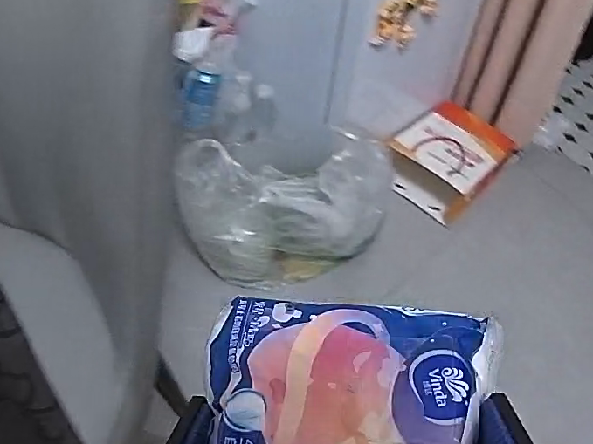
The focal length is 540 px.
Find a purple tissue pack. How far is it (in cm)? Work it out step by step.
Position in the image: (346, 409)
Endpoints: (213, 410), (478, 437)
Span in the image = sqrt((478 - 213)**2 + (437 - 410)**2) = 266 px
Physical span ~ 5.5 cm
Depth = focal length * physical span / span in the image = 540 * 5.5 / 266 = 11.2 cm
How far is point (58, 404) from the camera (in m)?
0.377
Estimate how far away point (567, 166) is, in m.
1.369
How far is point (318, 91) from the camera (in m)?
0.963
